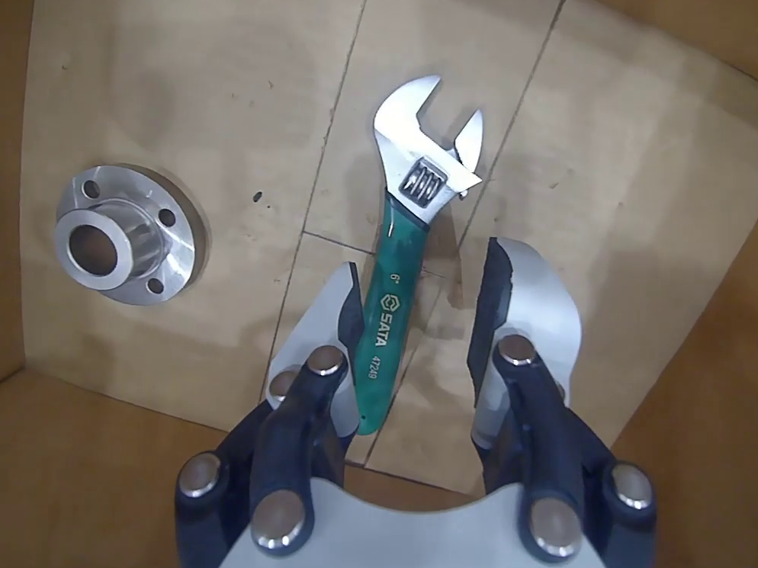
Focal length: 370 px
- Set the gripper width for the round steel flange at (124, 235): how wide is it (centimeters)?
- roughly 5.6 centimetres
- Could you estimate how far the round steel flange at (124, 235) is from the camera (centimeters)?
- roughly 12.2 centimetres
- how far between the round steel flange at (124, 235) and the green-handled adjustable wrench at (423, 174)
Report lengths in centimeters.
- roughly 10.5 centimetres
